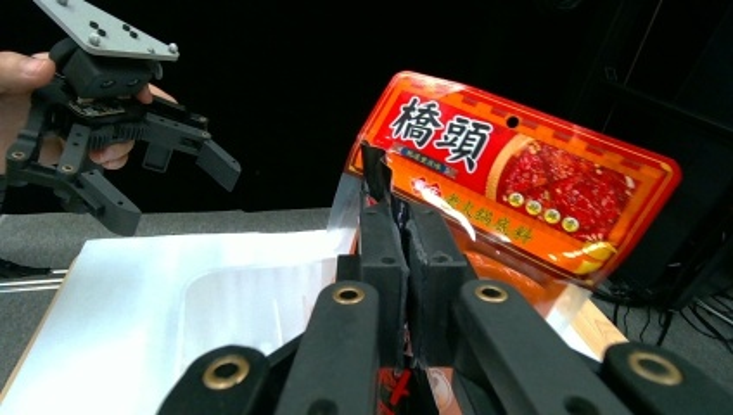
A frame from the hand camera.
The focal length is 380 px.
> Can you tell if the spot at pixel column 282, row 256 is closer to the camera than the large orange packet near column 519, row 182? True or false?
false
> Can you tell if the spot at pixel column 597, row 120 is closer to the camera than the spot at pixel column 239, row 287? True or false?
false
> Can you tell if the spot at pixel column 398, row 153 is closer to the camera than the spot at pixel column 595, row 57? True or false?
true
> how far apart the large orange packet near column 519, row 182 and the spot at pixel column 597, row 120
(in inches) Tell me briefly.
Around 50.6 inches.
> Need depth of the spot at pixel column 68, row 38 from the camera. (in inches) Answer in a sentence.
It's about 9.2 inches away.
> So how far away from us is the spot at pixel column 130, row 61 in this picture? (in inches) Tell me briefly.
10.5 inches or so.
